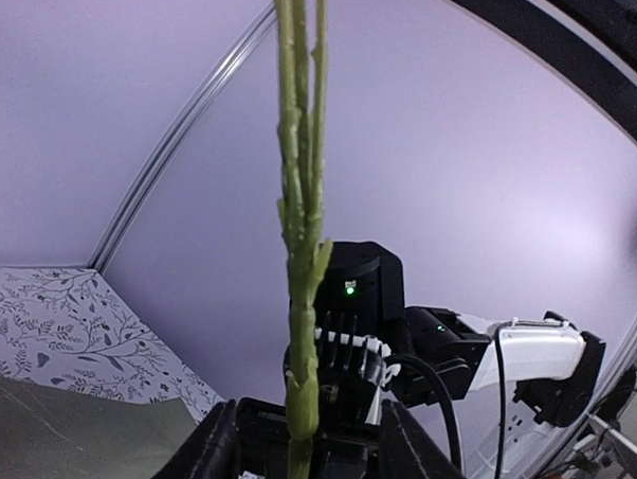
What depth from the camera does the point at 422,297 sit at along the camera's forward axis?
2.003 feet

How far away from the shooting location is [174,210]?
27.50 inches

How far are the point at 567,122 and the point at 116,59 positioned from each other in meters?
0.82

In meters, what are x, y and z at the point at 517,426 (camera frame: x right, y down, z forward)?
(0.253, 0.235, 0.366)

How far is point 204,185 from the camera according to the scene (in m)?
0.69

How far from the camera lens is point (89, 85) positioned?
435 millimetres

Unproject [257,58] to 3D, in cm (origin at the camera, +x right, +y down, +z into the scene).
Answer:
(-12.6, -38.0, 68.9)

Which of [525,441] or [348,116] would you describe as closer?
[525,441]

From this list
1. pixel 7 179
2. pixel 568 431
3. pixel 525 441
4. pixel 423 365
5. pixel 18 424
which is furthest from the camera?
pixel 568 431

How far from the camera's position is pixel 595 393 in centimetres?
53.5

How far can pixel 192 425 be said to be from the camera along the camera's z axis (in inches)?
16.93

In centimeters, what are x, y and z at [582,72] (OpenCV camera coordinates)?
(126.2, -78.4, 127.2)

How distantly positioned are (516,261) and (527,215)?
86 mm

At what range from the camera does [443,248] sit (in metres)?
0.61

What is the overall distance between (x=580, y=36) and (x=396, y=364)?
6.030 ft

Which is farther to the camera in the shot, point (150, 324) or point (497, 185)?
point (150, 324)

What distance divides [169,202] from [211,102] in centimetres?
22.8

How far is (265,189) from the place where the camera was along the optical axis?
0.67 meters

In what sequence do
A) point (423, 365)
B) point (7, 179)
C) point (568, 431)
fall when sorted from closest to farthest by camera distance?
1. point (423, 365)
2. point (7, 179)
3. point (568, 431)

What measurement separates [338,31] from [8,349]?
796mm

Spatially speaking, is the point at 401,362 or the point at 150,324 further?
the point at 150,324

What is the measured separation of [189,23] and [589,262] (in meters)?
0.86

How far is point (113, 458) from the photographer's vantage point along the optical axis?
0.31 meters
